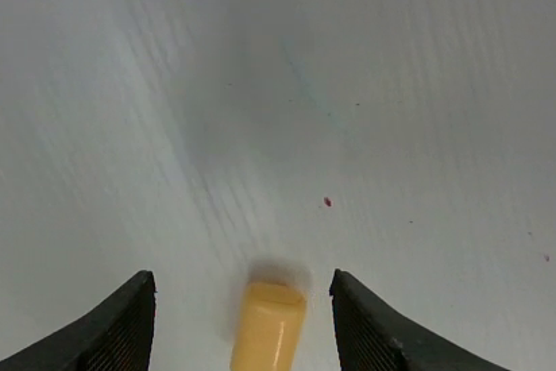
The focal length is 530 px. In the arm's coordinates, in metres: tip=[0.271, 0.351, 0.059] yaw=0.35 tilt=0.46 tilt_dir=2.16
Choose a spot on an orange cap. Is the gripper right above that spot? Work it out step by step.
Orange cap: pixel (267, 331)
Going straight down, the gripper lands at: (257, 214)
Gap right in the image ≈ 0.006 m
Gap up in the image ≈ -0.040 m
Image right, in the arm's axes = (cos(yaw), sin(yaw)) = (cos(0.35), sin(0.35)) = (0.939, 0.343)
Image up, in the arm's axes = (-sin(yaw), cos(yaw)) = (-0.343, 0.939)
Move = gap right × image right + gap up × image up = 0.006 × (0.939, 0.343) + (-0.040) × (-0.343, 0.939) = (0.019, -0.036) m
Goal = tip + move = (0.271, 0.351) + (0.019, -0.036) = (0.290, 0.315) m
Distance to move = √(0.019² + (-0.036)²) = 0.041 m
Lined up (within 0.02 m)? 0.041 ≥ 0.02, so no
